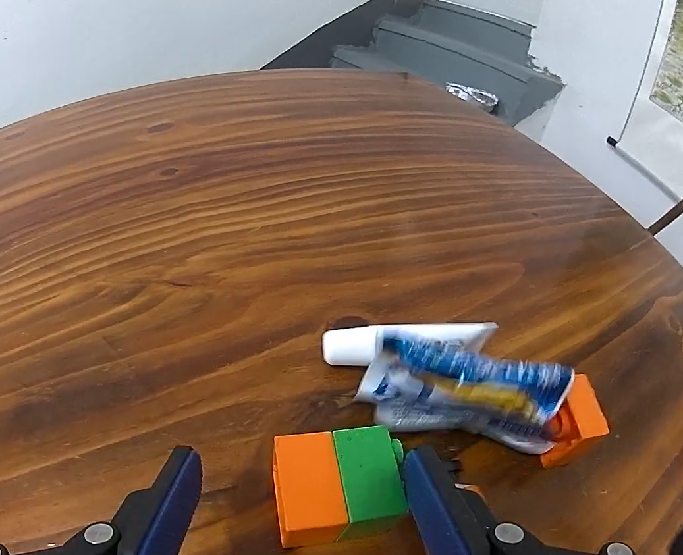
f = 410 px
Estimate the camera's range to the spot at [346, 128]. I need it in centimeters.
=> 40 cm
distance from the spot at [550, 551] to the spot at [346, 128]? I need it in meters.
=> 0.40 m
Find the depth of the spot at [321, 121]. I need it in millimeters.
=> 405 mm
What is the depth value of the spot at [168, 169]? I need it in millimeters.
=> 294 mm
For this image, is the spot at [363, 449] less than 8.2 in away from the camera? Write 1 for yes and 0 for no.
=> 1
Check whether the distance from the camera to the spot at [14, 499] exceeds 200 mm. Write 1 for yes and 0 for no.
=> 0
